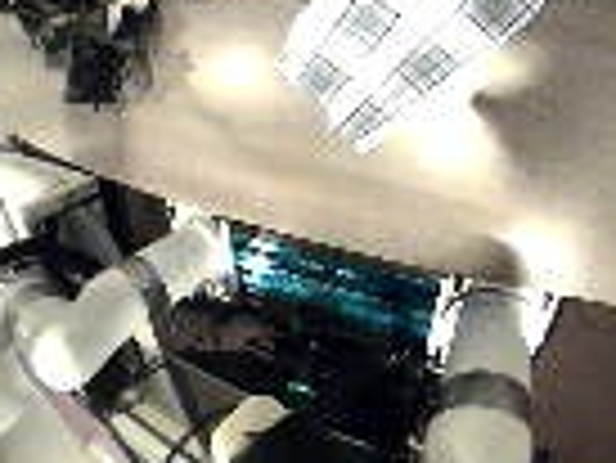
Of the point at <600, 231> and the point at <164, 47>, the lower depth value goes to the point at <600, 231>.
In this image, the depth of the point at <478, 132> is roughly 0.23 metres.
The point at <609, 209> and the point at <370, 123> sit about 0.21 metres from each other.
The point at <469, 200> appears at a camera distance of 0.26 metres.
The camera is separated from the point at <370, 123> by 0.27 metres.
